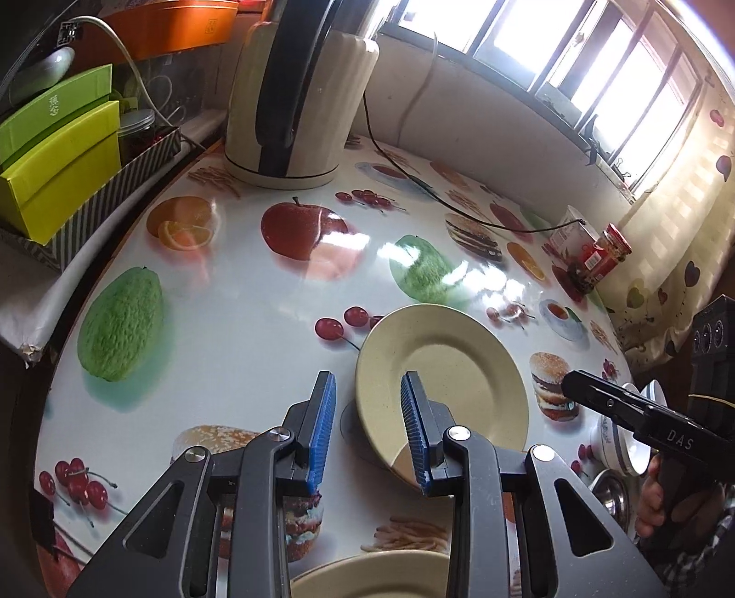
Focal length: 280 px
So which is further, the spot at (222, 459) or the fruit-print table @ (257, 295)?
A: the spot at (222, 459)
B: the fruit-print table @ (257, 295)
B: the fruit-print table @ (257, 295)

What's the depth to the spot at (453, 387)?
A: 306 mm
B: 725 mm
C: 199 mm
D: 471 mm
C: 199 mm

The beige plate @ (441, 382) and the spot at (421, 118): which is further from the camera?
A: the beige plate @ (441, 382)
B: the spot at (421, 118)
B: the spot at (421, 118)

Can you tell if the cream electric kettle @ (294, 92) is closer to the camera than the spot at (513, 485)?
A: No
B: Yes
A: No

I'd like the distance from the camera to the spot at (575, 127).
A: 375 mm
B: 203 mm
A: 375 mm

